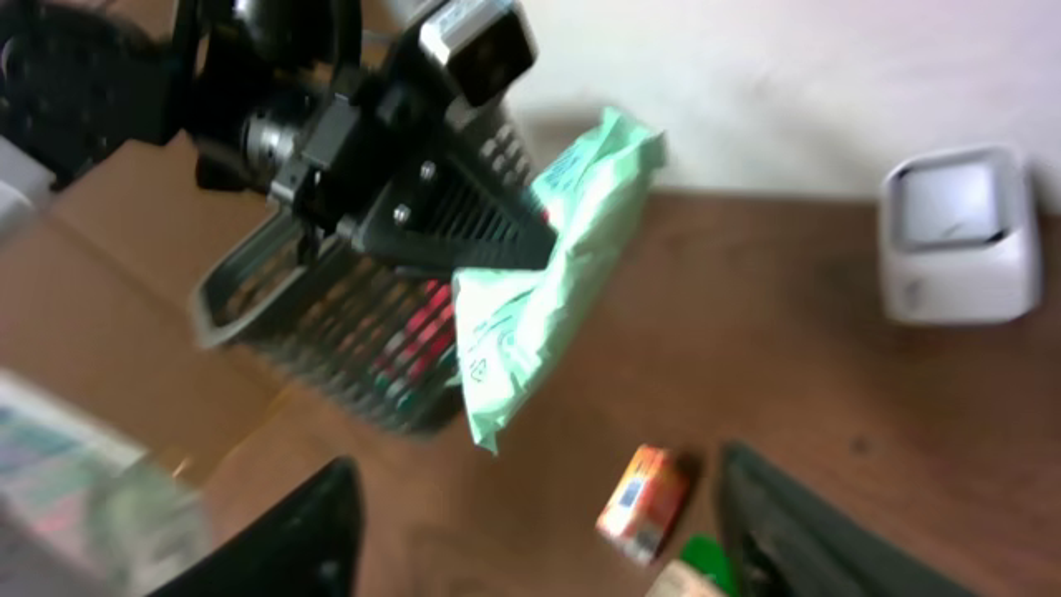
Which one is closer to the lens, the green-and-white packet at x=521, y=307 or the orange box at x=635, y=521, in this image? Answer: the green-and-white packet
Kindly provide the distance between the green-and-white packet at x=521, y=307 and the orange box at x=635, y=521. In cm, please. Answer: 28.3 cm
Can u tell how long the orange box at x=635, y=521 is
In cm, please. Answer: 8.3 cm
